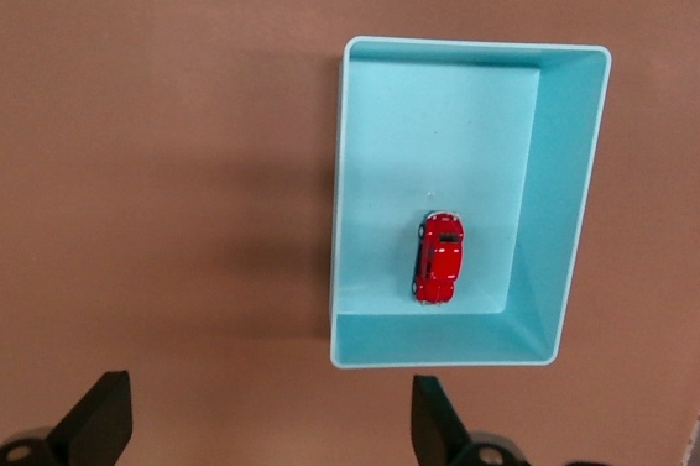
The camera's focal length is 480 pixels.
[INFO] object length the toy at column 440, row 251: 108 mm
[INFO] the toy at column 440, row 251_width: 50 mm
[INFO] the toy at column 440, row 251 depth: 528 mm
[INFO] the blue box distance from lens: 530 mm
